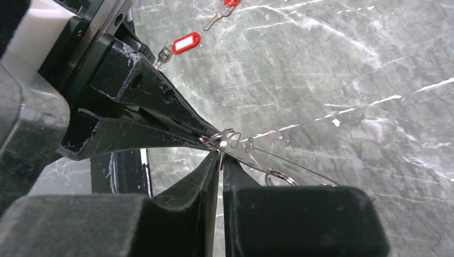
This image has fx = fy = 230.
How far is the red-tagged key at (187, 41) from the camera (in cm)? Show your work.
Physical size ≈ 4.7 cm
Edge pixels: (172, 49), (200, 36)
Size in the image = √((200 − 172)² + (49 − 36)²) = 31 px
Distance = focal length × physical size / size in the image = 230 × 4.7 / 31 = 34.9 cm
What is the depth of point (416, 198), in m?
0.207
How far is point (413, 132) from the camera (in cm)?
21.5
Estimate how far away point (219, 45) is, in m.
0.318
